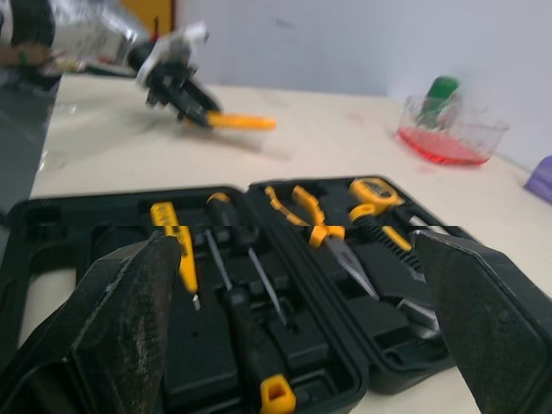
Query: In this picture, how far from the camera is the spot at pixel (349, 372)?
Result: 7.6 inches
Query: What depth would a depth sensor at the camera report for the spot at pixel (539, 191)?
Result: 20.9 inches
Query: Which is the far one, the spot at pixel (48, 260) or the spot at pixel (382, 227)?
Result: The spot at pixel (382, 227)
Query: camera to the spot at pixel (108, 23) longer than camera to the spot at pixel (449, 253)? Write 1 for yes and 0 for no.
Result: 1
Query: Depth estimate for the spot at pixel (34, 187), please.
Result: 12.6 inches
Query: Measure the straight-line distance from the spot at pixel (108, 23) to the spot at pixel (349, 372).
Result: 18.1 inches
